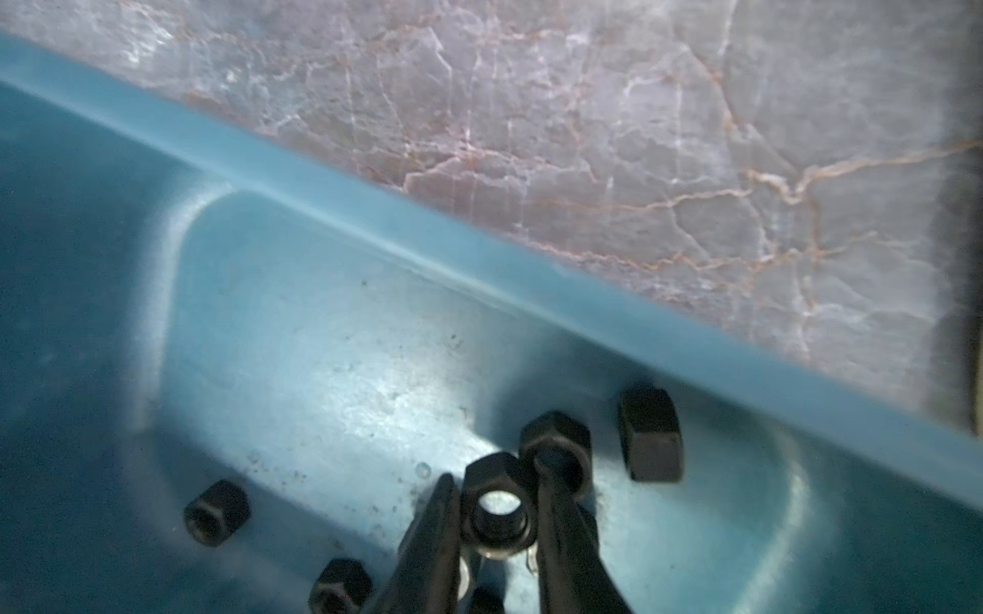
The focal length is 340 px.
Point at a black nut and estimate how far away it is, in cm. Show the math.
Position in the image: (216, 512)
Endpoints: (201, 493), (233, 532)
Size in pixels = √((233 - 201)² + (532 - 493)²) = 50 px
Real size ≈ 1.7 cm
Distance from the camera = focal length · real size / size in pixels = 340 · 1.7 / 50 = 11.6 cm
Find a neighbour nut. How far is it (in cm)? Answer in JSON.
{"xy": [646, 410], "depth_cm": 8.9}
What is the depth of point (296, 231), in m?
0.106
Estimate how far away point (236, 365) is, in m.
0.117
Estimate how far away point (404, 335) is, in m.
0.105
